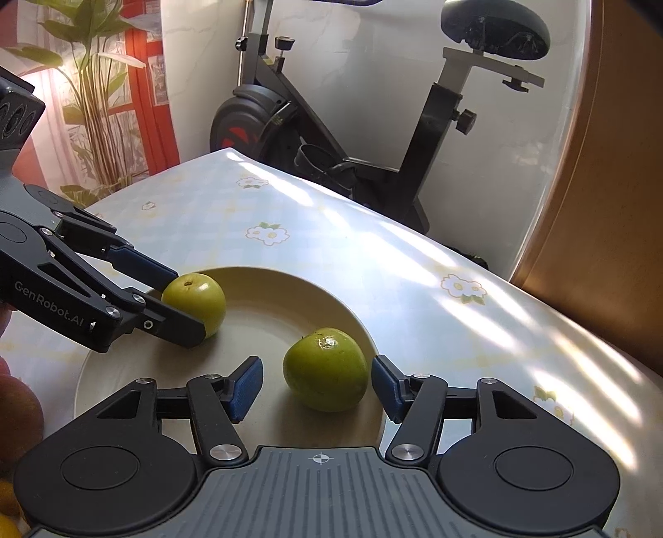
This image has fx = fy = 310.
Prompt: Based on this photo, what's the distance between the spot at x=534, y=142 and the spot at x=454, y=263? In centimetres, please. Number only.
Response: 67.2

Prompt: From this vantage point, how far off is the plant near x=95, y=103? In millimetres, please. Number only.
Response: 496

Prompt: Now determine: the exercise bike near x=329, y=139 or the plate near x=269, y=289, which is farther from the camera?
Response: exercise bike

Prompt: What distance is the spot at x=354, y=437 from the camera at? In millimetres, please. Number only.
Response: 157

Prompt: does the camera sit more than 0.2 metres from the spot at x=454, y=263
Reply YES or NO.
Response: YES

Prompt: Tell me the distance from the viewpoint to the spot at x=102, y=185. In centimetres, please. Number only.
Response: 62.7

